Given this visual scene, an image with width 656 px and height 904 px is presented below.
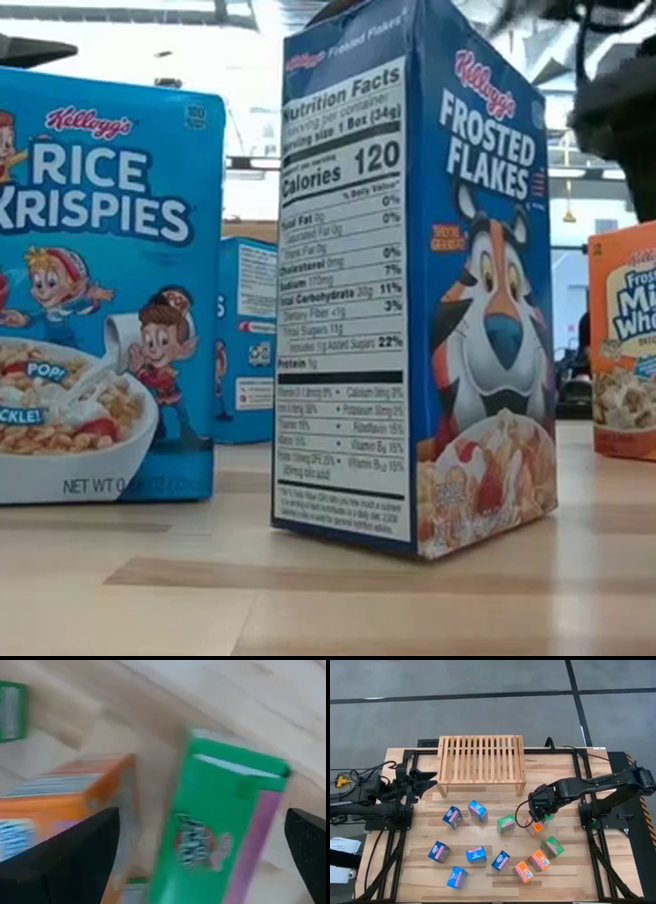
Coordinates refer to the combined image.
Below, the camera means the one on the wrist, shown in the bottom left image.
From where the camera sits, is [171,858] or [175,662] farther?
[175,662]

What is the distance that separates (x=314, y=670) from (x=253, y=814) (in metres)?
0.160

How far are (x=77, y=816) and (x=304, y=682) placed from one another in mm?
194

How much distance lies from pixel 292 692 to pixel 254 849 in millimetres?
151

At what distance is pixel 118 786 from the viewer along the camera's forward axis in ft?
0.532

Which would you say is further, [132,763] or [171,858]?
[132,763]

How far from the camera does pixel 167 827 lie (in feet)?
0.357

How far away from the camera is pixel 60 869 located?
2.55 inches

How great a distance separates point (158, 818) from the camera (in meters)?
0.234

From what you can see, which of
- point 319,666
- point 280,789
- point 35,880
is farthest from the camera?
point 319,666

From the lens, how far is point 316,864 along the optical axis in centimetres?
8.3

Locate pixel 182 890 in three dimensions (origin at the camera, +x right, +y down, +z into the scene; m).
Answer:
(0.008, 0.045, 0.112)

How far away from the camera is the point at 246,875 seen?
0.110 metres

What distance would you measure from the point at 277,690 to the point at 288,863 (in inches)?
6.03

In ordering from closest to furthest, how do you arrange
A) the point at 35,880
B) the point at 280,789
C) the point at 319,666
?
the point at 35,880, the point at 280,789, the point at 319,666

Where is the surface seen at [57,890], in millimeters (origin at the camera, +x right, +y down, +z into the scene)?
(-25, 25, 65)

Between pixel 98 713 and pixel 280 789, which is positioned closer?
pixel 280 789

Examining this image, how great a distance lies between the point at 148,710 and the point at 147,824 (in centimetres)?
9.7

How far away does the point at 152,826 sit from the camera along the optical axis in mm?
236

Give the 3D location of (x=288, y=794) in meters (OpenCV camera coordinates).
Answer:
(0.107, 0.011, 0.222)

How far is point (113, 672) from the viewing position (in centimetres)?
20.5

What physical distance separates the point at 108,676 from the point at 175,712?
2.31 inches

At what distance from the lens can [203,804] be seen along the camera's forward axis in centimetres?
10.3
